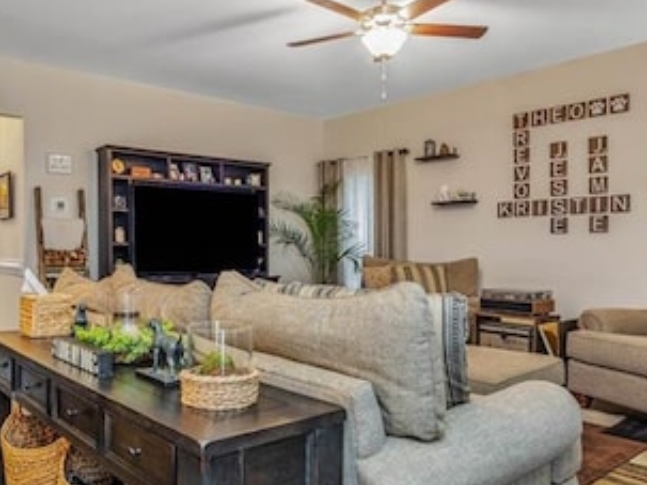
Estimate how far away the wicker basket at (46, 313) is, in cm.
218.0
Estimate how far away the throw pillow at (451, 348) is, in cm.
155.7
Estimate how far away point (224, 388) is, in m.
1.30
